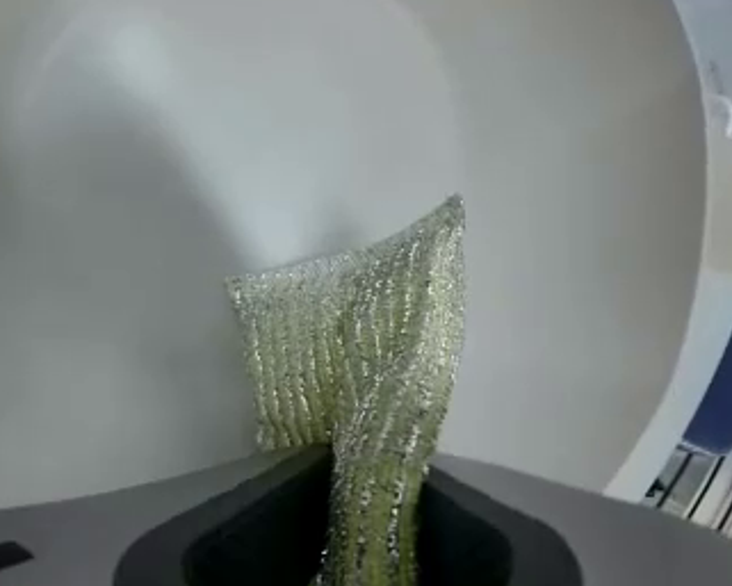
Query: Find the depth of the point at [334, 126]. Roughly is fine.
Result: About 13 centimeters from the camera.
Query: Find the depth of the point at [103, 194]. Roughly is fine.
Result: About 10 centimeters from the camera.
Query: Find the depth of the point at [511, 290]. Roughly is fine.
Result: About 12 centimeters from the camera.
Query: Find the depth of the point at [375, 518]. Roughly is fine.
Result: About 8 centimeters from the camera.
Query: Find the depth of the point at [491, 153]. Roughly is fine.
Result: About 14 centimeters from the camera.
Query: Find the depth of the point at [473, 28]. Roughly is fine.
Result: About 13 centimeters from the camera.
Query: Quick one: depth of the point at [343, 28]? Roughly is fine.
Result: Around 12 centimeters.
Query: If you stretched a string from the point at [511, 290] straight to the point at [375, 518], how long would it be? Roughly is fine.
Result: About 9 centimeters apart.
